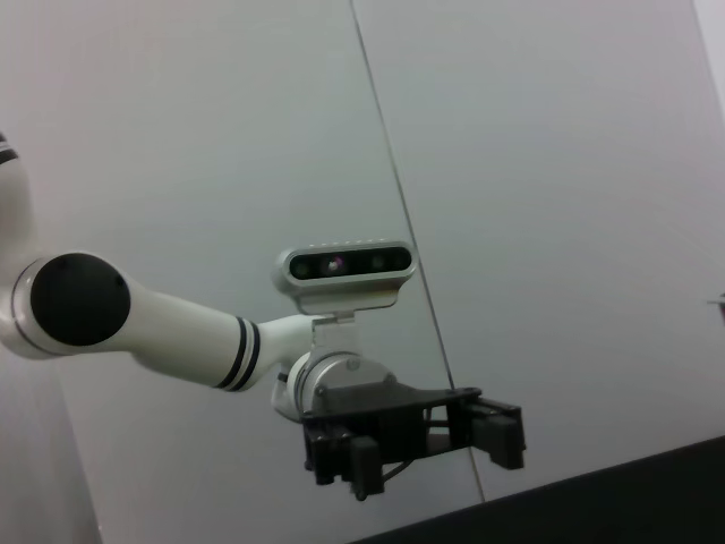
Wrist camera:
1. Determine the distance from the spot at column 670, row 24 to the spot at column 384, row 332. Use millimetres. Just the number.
486
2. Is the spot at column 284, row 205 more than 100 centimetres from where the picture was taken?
No.
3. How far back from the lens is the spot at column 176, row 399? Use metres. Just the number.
0.760
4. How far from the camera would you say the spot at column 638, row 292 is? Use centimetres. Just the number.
79.1
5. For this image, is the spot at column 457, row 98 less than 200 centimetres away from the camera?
Yes.
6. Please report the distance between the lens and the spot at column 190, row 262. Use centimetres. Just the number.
76.6
